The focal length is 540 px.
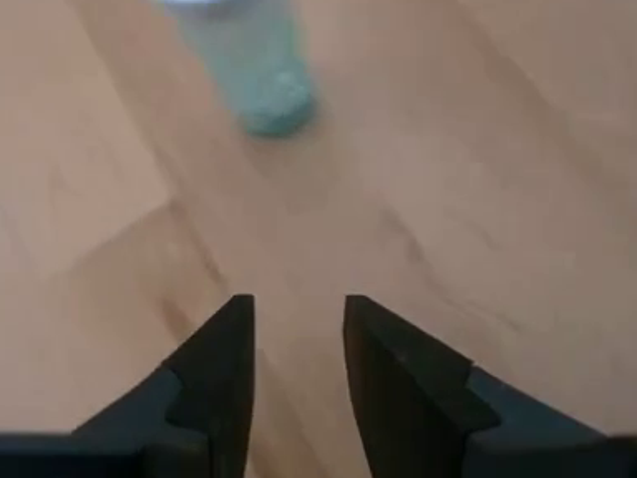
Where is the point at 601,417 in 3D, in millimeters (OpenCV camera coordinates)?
(61, 39, 126)

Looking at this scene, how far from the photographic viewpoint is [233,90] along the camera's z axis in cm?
12.8

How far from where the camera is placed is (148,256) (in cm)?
14.9

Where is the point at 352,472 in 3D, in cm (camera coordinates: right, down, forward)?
(0.7, 5.4, 12.9)

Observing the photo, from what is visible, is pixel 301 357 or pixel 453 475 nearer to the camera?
pixel 453 475

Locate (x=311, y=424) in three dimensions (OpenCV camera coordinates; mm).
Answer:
(-2, 45, 133)

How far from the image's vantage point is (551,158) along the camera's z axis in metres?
0.14

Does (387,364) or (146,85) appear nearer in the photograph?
(387,364)

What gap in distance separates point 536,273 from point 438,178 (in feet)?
0.11

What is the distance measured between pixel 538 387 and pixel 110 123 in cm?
13.7

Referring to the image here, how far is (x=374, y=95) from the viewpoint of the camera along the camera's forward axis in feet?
0.50

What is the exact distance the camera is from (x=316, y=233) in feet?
0.47

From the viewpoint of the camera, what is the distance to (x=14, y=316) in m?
0.15

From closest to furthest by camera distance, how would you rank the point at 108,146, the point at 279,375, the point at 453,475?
the point at 453,475 → the point at 279,375 → the point at 108,146

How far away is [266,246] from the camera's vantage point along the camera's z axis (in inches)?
5.72

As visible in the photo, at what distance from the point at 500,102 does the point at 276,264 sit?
0.237 feet

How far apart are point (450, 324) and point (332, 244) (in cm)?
3.5

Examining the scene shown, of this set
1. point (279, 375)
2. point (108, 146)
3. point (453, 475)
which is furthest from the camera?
point (108, 146)

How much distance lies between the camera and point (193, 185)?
0.15m

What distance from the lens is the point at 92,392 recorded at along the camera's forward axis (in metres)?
0.14

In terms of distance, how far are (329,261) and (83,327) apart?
72 millimetres

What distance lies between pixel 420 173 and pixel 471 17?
48 millimetres

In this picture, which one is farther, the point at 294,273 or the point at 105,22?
the point at 105,22
